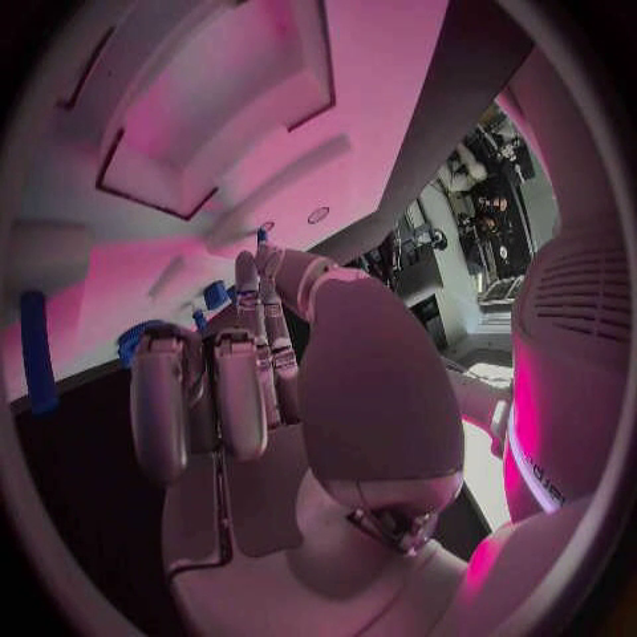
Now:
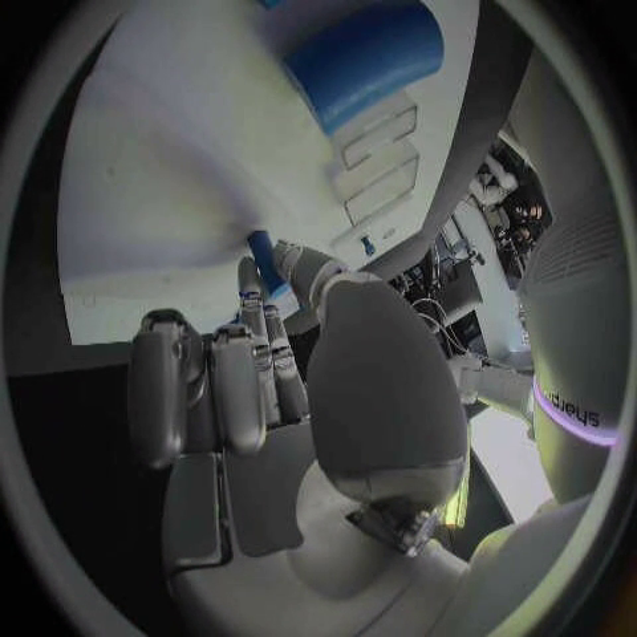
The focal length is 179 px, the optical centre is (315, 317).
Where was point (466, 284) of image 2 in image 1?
[427, 268]
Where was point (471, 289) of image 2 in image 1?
[432, 273]
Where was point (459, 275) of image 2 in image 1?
[420, 258]
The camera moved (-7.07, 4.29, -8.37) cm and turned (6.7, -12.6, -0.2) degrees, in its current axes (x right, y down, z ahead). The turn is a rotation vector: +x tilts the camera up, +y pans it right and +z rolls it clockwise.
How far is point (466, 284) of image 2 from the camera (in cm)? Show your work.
Same point in image 1: (427, 268)
Lens distortion: too large to triangulate
Depth ≈ 121.2 cm
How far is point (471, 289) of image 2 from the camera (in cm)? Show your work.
Same point in image 1: (432, 273)
Lens distortion: too large to triangulate
Depth ≈ 118.8 cm
